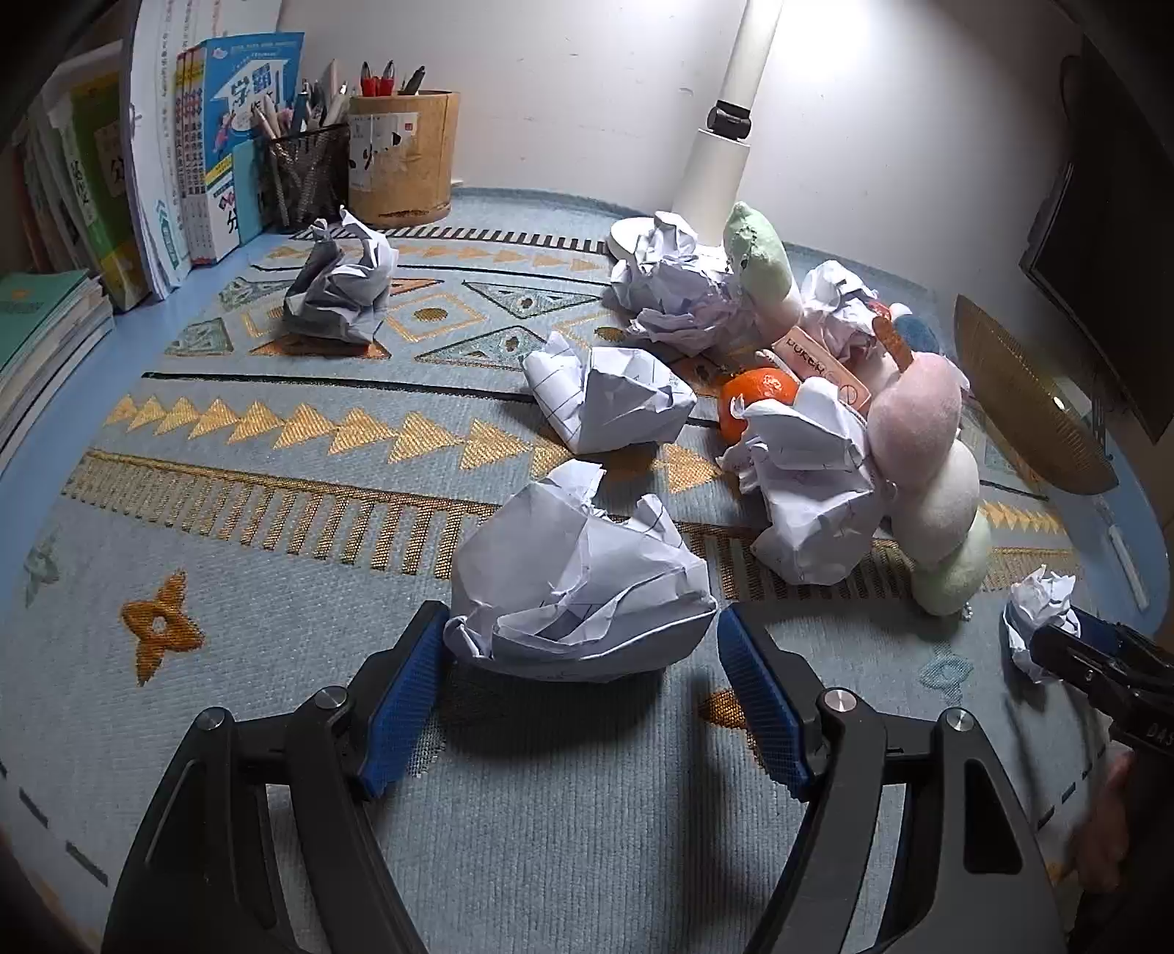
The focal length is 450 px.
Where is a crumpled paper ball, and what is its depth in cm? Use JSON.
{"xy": [579, 587], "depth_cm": 9.3}
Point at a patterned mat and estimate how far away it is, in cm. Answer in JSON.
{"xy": [257, 587], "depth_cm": 11.5}
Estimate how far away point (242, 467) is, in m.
0.141
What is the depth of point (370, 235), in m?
0.173
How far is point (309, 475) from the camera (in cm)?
14.6
